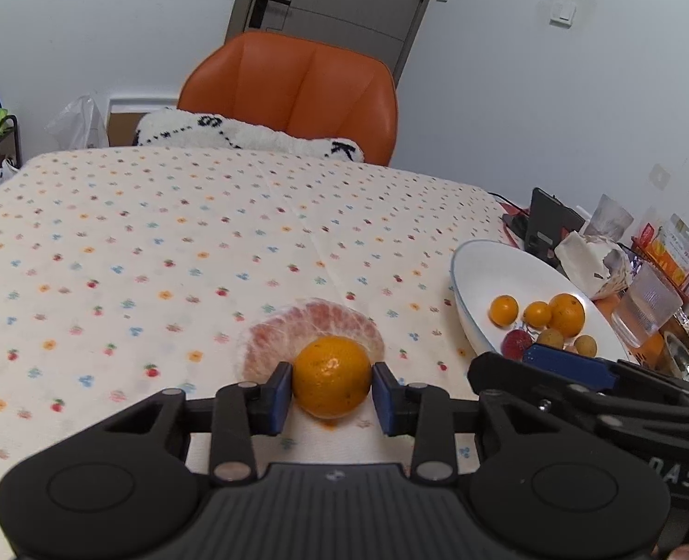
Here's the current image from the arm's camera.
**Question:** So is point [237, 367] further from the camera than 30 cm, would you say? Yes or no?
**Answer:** No

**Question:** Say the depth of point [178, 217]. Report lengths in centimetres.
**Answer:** Roughly 25.3 cm.

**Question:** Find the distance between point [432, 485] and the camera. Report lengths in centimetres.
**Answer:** 5.7 cm or so.

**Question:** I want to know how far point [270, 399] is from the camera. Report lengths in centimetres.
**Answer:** Approximately 10.5 cm.

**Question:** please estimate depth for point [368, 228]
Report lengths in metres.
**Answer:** Somewhere near 0.329 m.

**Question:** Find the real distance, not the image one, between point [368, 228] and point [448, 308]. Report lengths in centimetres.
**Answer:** It's about 11.2 cm.

